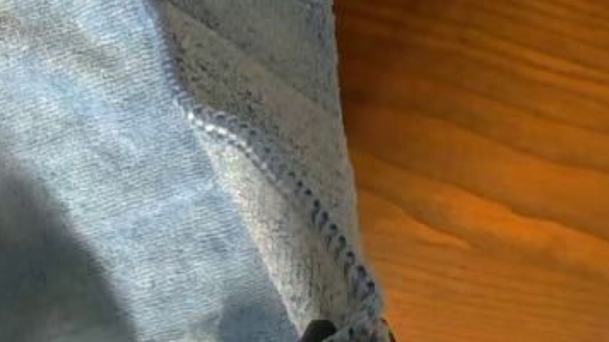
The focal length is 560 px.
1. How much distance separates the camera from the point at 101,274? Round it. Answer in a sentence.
The distance from the camera to the point at 101,274 is 10 inches.
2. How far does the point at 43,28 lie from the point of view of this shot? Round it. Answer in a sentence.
The depth of the point at 43,28 is 9 inches.
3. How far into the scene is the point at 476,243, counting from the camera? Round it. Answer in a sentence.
The point at 476,243 appears at a camera distance of 9 inches.
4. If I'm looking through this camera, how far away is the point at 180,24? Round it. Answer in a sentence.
The distance from the camera to the point at 180,24 is 8 inches.
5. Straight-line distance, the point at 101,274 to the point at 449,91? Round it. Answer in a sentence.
Measured point to point, the point at 101,274 and the point at 449,91 are 7 inches apart.
